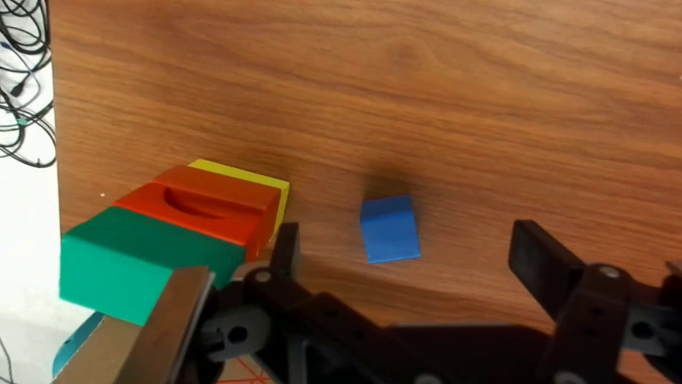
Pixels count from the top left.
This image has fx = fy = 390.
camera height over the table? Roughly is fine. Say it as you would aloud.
Nine inches
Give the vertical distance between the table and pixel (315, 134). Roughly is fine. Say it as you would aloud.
Zero inches
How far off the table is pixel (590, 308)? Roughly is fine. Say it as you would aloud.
Six inches
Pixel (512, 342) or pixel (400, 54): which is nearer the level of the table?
Pixel (400, 54)
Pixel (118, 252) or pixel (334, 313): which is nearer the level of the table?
Pixel (118, 252)
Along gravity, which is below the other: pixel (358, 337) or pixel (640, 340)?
Pixel (640, 340)
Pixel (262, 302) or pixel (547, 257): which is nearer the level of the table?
Pixel (547, 257)
